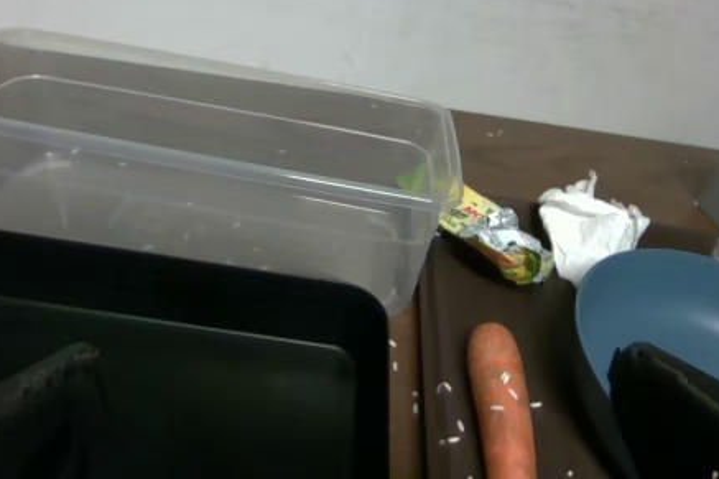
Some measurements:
Suppose you drive the end effector forward by 200 mm. Would you still come up short of the white tissue at pixel x=594, y=229? Format: JSON -> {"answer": true}
The shallow black bin at pixel x=244, y=353 — how far ahead of the fingertips along the approach axis, in millimetres? Format: JSON -> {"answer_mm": 148}
What is the lateral distance, with direction, from the gripper tips to the shallow black bin at pixel x=244, y=353, in millimetres? Format: JSON Positive means left. -> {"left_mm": 64}
